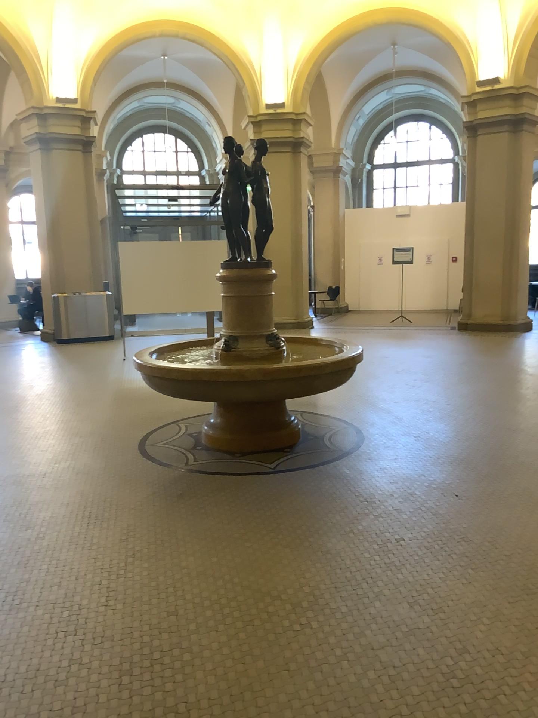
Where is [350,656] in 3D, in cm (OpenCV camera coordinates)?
(32, 119, 232)

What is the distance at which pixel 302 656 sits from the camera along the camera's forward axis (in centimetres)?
232

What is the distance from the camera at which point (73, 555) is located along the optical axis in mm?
3160

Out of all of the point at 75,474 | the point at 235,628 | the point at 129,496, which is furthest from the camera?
the point at 75,474

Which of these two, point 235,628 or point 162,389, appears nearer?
point 235,628

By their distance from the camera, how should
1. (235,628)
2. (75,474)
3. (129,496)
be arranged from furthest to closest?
(75,474) > (129,496) > (235,628)

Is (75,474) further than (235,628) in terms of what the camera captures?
Yes

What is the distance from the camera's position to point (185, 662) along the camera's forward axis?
91.0 inches

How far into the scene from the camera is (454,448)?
4.70m

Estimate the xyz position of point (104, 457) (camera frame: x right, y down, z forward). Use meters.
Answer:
(-1.31, 0.84, 4.73)

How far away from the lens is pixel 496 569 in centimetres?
293

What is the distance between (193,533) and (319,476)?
116 centimetres

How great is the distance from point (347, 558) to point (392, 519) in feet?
1.84

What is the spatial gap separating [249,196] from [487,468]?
2794 millimetres

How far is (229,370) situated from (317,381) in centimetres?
67

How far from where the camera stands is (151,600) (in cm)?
274

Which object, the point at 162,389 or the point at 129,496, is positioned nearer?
the point at 129,496

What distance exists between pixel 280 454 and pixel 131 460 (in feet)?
3.84

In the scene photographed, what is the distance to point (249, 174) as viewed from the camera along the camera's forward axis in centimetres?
487

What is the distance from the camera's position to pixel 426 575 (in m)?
2.89

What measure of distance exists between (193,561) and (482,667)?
147 cm

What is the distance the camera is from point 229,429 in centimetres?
490

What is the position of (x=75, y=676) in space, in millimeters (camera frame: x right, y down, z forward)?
(-729, 1232, 2256)
